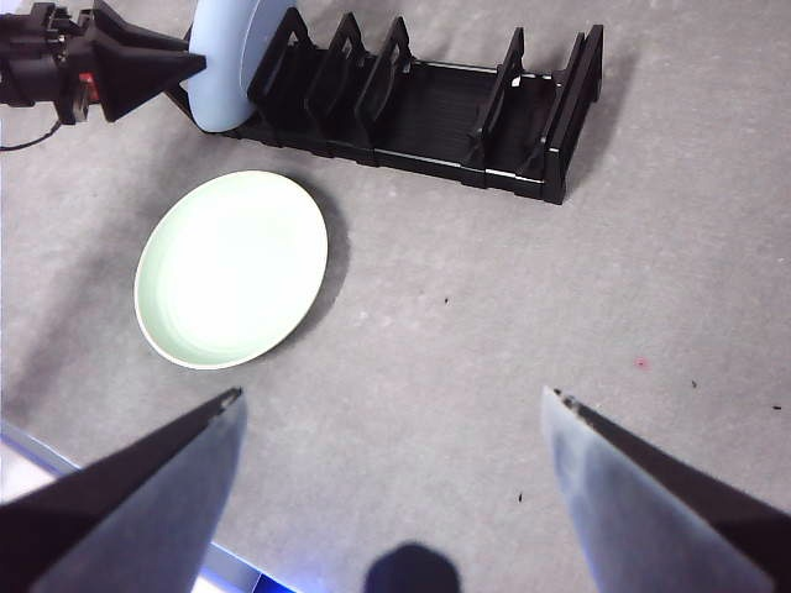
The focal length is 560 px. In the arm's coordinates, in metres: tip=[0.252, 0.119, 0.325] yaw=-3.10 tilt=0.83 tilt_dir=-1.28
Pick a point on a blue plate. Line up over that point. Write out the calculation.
Blue plate: pixel (234, 57)
Spot straight below the gripper: (511, 499)
Gap right in the image: about -0.196 m
Gap up in the image: about 0.343 m
Image right, in the arm's axes = (cos(yaw), sin(yaw)) = (cos(-3.10), sin(-3.10)) = (-0.999, -0.042)
Image up, in the arm's axes = (-sin(yaw), cos(yaw)) = (0.042, -0.999)
Move = gap right * image right + gap up * image up = -0.196 * (-0.999, -0.042) + 0.343 * (0.042, -0.999) = (0.210, -0.334) m
Goal = tip + move = (0.252, 0.119) + (0.210, -0.334) = (0.462, -0.215) m
Length of the move = sqrt(0.210^2 + (-0.334)^2) = 0.395 m
Already lined up (within 0.02 m)? 0.395 >= 0.02, so no
